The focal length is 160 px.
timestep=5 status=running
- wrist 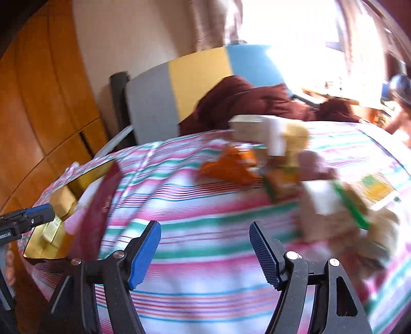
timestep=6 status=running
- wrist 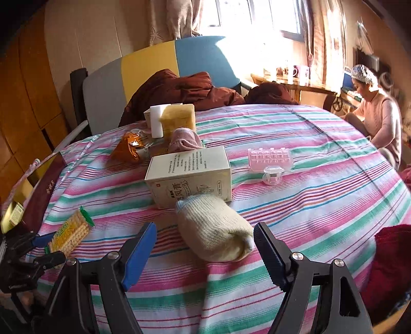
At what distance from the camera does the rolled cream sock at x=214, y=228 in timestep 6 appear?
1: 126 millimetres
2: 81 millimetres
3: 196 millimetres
1
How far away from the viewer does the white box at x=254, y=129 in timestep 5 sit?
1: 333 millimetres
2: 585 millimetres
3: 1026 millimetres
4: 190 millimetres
1
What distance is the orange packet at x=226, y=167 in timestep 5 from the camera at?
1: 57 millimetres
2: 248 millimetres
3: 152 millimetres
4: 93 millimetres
2
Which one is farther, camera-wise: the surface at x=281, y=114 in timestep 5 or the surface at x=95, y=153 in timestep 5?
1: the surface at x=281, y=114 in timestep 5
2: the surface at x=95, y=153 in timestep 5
2
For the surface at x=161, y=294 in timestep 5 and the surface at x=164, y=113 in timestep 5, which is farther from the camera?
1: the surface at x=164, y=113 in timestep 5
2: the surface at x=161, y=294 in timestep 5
1
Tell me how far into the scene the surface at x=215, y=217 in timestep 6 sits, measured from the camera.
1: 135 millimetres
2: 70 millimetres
1
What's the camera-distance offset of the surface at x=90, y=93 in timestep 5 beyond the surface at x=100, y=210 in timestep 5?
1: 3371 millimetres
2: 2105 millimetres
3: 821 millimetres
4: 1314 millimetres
3
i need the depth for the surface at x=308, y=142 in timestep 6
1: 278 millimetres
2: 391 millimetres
1
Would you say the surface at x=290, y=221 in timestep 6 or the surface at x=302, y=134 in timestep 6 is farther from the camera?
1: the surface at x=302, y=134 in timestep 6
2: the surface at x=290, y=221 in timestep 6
1
